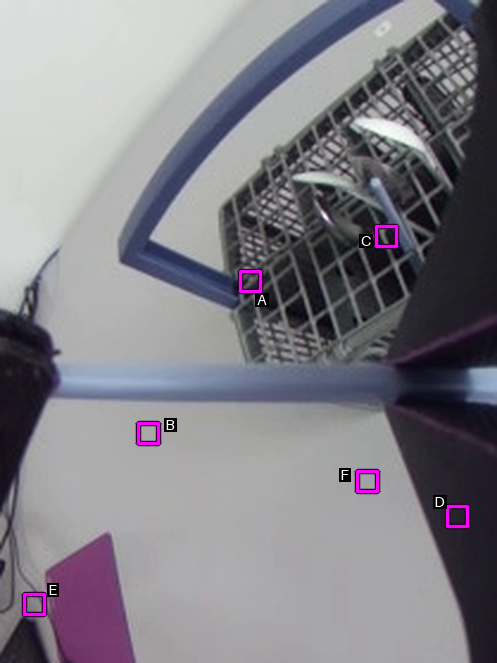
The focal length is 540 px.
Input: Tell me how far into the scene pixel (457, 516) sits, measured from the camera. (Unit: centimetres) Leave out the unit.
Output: 5.8
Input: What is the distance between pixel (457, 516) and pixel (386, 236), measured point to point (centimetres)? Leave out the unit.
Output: 21.9
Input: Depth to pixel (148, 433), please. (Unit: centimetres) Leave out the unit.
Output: 61.2
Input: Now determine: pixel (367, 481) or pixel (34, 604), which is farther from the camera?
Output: pixel (34, 604)
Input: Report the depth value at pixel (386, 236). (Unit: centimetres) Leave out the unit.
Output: 26.1
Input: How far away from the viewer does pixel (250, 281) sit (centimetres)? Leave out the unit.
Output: 32.9
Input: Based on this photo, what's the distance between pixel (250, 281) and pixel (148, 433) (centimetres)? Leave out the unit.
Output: 34.0
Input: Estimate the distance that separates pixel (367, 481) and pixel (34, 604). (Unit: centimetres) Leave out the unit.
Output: 72.1
